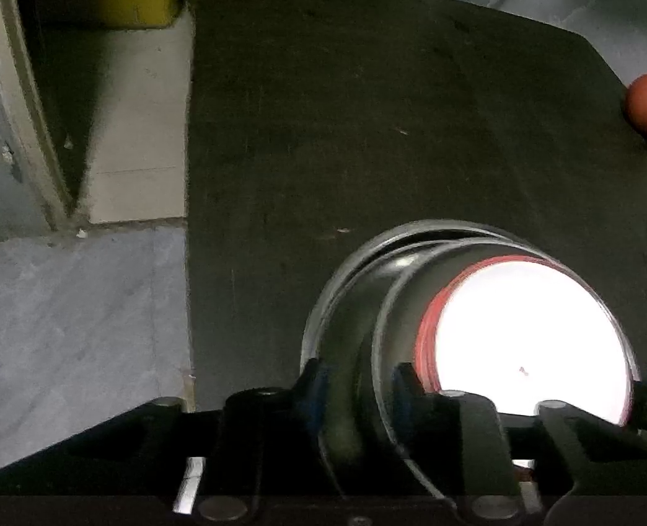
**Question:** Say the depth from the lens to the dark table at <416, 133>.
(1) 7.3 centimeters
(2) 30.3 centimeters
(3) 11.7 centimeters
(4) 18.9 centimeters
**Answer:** (2) 30.3 centimeters

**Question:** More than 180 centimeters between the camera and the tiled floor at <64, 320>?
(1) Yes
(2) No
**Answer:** (2) No

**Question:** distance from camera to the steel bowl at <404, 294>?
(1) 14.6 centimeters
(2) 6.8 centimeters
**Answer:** (1) 14.6 centimeters

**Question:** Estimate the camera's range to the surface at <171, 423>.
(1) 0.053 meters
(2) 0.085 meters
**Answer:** (2) 0.085 meters

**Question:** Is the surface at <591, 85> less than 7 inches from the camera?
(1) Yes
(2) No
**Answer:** (2) No

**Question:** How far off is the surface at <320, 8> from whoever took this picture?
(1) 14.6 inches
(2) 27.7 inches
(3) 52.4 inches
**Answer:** (1) 14.6 inches

